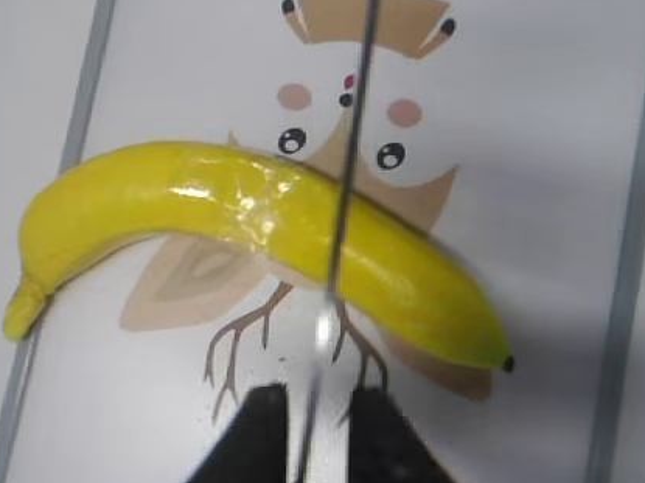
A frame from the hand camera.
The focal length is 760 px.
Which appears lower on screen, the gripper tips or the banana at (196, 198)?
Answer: the gripper tips
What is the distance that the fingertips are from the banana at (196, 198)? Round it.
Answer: ~0.15 m
